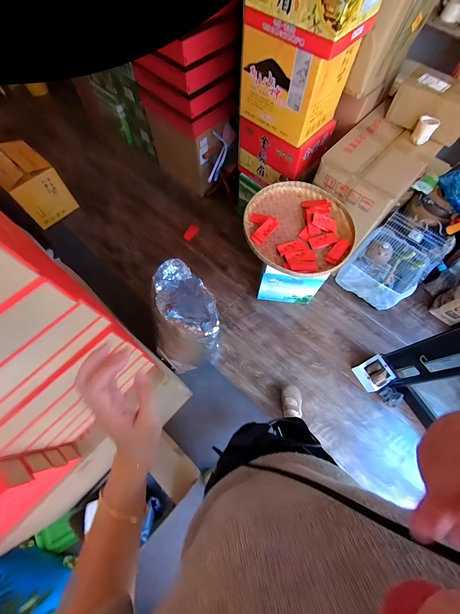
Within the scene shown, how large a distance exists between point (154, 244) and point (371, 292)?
4.479 ft

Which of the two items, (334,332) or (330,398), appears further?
(334,332)

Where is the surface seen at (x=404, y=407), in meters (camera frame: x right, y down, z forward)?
(0.887, 0.513, 1.303)

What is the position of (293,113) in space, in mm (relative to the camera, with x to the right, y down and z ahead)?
(273, -835, 1108)

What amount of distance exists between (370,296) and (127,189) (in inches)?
72.56

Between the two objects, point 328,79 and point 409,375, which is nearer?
point 328,79

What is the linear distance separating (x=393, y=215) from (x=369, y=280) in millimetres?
351

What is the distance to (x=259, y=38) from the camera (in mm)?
1016

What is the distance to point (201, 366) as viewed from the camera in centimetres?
136.7

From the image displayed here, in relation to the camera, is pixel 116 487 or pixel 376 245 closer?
pixel 116 487

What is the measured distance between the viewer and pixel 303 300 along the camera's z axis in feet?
4.892

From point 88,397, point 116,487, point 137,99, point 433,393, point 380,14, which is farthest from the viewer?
point 137,99

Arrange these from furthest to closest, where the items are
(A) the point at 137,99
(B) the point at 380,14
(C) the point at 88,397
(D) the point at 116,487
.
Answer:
(A) the point at 137,99, (B) the point at 380,14, (D) the point at 116,487, (C) the point at 88,397

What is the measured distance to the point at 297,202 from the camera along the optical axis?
126.9 centimetres

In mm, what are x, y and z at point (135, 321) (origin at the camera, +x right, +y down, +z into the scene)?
(-591, 88, 1607)

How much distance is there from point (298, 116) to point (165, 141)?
1090mm

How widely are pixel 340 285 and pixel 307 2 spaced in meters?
1.213

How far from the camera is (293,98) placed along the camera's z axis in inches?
41.99

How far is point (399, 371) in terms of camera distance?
1.298m

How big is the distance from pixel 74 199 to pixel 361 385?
2.149 metres

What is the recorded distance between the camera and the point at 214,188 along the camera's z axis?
1.810m

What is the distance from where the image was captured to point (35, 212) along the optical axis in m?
1.648

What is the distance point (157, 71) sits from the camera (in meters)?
1.434
